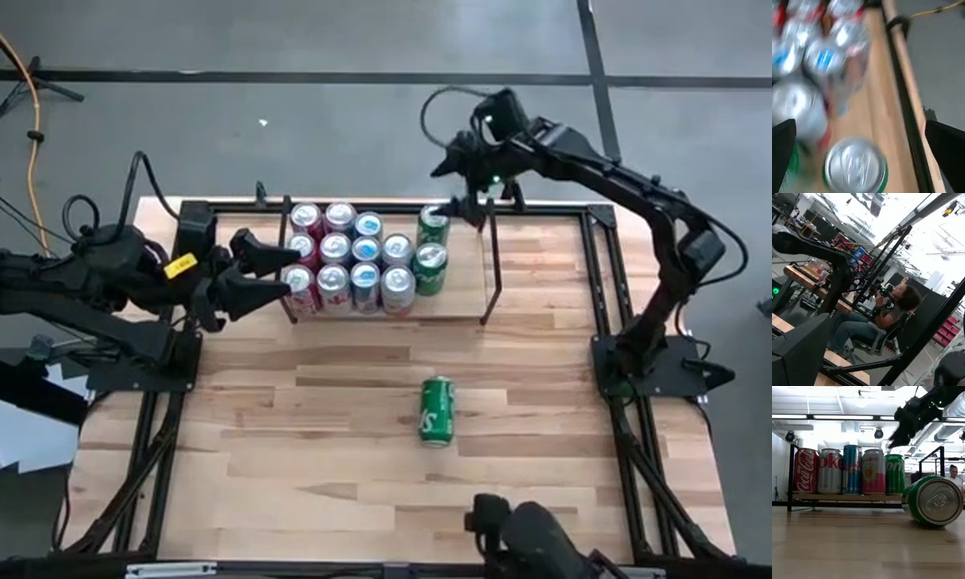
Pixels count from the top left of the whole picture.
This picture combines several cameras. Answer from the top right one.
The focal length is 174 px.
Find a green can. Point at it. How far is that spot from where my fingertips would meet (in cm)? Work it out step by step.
Where the fingertips would meet: at (865, 126), depth ~ 10.9 cm
Green can: at (855, 164), depth ~ 15.7 cm
Ahead = object depth - fingertip depth = 15.7 - 10.9 = 4.8 cm
Right of the fingertips ~ -0.5 cm
Down from the fingertips ~ 4.3 cm
Distance = sqrt(ahead**2 + right**2 + down**2) = sqrt(4.8**2 + (-0.5)**2 + 4.3**2) = 6.5 cm
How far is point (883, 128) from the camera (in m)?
0.348
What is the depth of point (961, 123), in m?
1.250
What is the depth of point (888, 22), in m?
0.496
